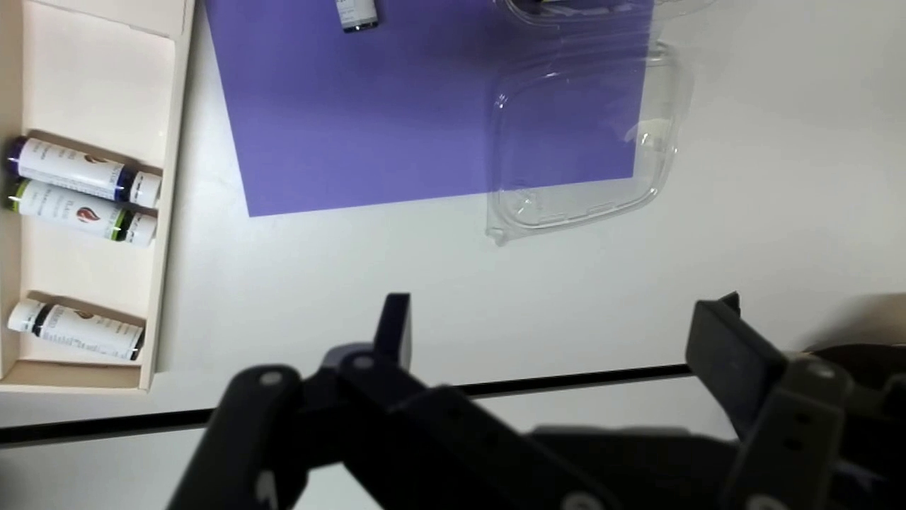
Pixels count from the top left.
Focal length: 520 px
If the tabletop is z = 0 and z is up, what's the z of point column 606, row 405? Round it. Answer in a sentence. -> It's 0 inches up.
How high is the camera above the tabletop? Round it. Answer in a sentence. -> The camera is at 15 inches.
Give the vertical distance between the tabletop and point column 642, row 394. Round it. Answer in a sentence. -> It's 0 inches up.
